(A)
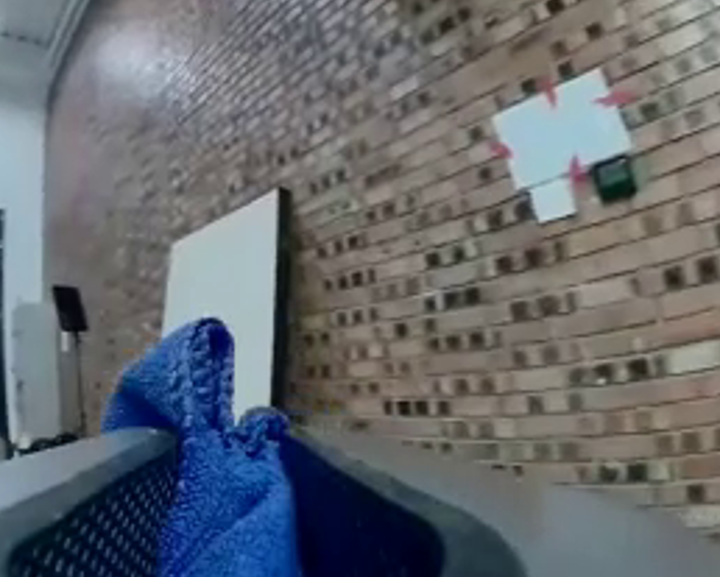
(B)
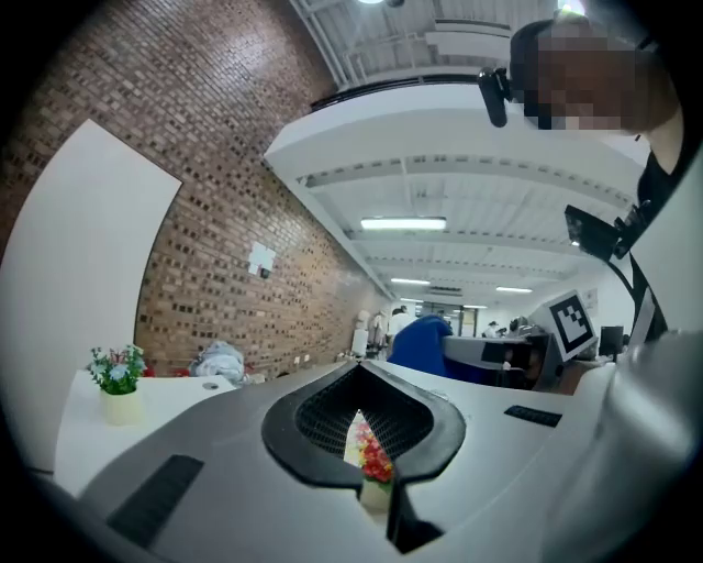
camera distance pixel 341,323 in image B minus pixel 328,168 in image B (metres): 1.95
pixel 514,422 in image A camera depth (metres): 1.13
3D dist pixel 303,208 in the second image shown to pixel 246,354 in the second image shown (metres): 1.89
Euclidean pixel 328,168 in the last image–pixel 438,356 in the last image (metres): 1.83
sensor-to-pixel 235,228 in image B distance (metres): 1.26
